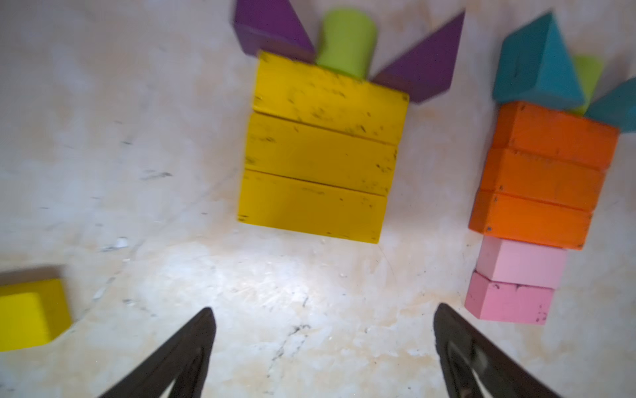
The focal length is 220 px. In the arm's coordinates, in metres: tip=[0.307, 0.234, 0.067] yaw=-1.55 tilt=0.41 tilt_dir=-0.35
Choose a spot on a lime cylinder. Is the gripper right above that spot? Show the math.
Lime cylinder: at (345, 41)
Where the gripper would land: (305, 266)
Offset right in the picture ≈ 0.022 m
Offset up in the picture ≈ 0.133 m
Picture right, in the arm's axes = (cos(yaw), sin(yaw)) = (cos(-1.55), sin(-1.55)) = (0.021, -1.000)
Picture up, in the arm's axes = (-sin(yaw), cos(yaw)) = (1.000, 0.021)
Move = offset right × picture right + offset up × picture up = 0.022 × (0.021, -1.000) + 0.133 × (1.000, 0.021) = (0.133, -0.019) m
Target = tip + move = (0.307, 0.234) + (0.133, -0.019) = (0.440, 0.215) m
Distance to move = √(0.133² + (-0.019)²) = 0.134 m
Lined up (within 0.02 m)? 0.134 ≥ 0.02, so no
